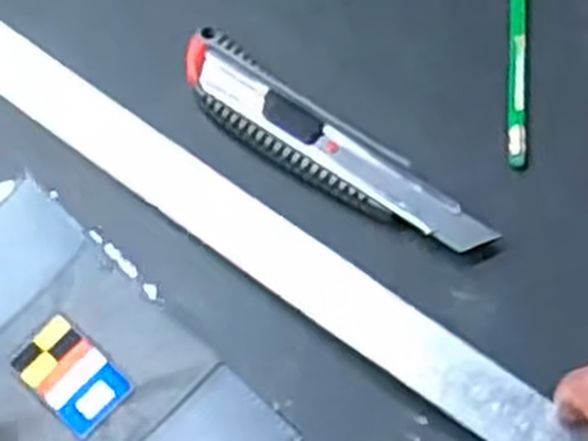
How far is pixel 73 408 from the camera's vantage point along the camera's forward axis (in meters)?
0.40

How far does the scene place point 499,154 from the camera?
46.5cm

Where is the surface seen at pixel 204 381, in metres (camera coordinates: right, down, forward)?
(-0.037, 0.067, 0.408)

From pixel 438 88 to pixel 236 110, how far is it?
0.10 m

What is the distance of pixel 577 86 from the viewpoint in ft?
1.58

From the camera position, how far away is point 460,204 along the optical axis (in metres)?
0.45

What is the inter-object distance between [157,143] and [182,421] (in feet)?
0.44

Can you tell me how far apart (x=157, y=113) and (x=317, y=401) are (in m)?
0.16

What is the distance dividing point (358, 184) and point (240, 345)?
0.09 m

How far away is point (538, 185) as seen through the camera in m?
0.46

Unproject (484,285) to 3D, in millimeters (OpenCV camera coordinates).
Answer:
(83, 29, 436)

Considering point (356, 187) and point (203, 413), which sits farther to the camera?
point (356, 187)

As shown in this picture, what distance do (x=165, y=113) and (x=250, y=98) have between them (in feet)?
0.13

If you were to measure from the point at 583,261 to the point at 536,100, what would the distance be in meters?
0.08

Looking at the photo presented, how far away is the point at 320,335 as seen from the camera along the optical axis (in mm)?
412

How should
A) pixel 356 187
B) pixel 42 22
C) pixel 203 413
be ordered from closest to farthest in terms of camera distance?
pixel 203 413
pixel 356 187
pixel 42 22

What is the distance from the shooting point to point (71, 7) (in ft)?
1.63

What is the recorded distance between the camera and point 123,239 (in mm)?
433

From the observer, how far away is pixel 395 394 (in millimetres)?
401

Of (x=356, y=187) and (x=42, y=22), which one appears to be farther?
(x=42, y=22)

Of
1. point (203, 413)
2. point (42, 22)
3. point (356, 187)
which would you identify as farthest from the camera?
point (42, 22)

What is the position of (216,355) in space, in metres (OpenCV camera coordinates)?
(-0.033, 0.057, 0.412)

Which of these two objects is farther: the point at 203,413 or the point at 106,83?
the point at 106,83
